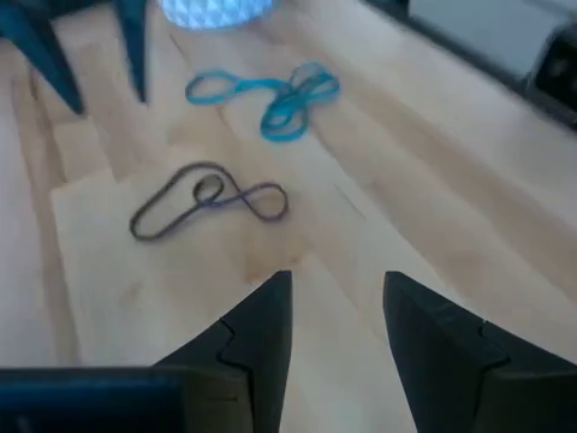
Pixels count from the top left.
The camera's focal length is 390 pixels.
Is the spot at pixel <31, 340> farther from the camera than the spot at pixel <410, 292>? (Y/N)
Y
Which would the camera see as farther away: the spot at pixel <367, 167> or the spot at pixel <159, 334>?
The spot at pixel <367, 167>
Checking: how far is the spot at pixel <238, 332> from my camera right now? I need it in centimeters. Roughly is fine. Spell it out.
Seven centimetres
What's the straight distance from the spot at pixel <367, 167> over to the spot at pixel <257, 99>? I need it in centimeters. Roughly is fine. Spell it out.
Eleven centimetres
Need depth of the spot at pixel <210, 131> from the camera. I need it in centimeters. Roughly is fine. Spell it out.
Twenty-nine centimetres
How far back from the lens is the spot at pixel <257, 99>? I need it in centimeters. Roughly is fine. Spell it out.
Thirty-one centimetres
